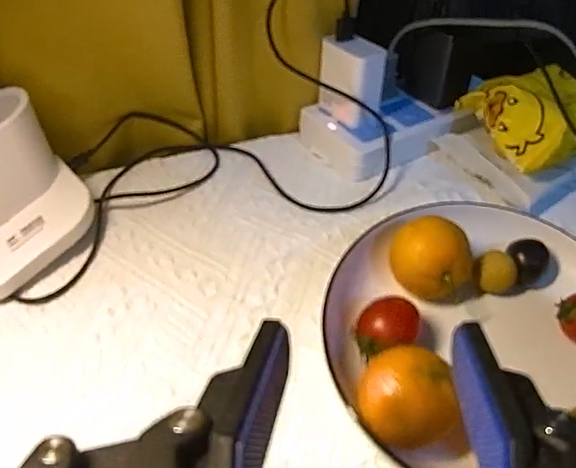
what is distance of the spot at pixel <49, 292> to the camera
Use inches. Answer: Maybe 9.3 inches.
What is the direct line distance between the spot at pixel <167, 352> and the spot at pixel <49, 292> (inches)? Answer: The distance is about 3.2 inches.
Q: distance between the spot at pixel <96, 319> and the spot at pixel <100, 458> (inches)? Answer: Close to 6.6 inches.
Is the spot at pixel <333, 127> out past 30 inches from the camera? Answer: no
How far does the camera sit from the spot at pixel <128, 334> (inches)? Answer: That's 8.9 inches.
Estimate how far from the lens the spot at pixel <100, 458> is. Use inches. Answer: The depth is 3.0 inches.
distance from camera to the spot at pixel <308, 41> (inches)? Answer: That's 11.9 inches.
